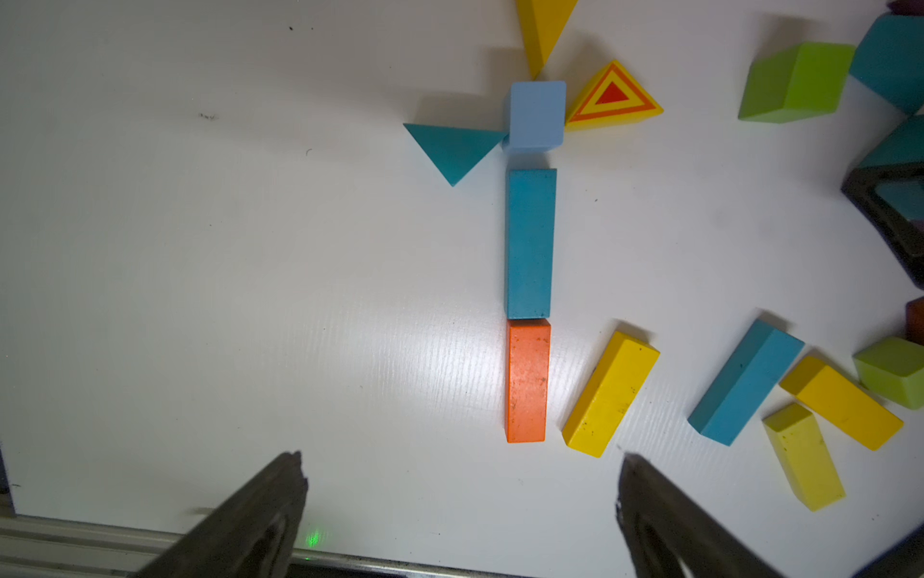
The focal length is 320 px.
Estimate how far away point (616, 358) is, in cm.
22.9
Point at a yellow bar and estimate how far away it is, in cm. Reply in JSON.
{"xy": [627, 362], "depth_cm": 22.9}
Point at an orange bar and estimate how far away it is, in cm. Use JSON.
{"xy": [527, 332], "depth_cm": 22.2}
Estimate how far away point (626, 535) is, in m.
0.09
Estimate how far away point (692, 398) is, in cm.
25.5
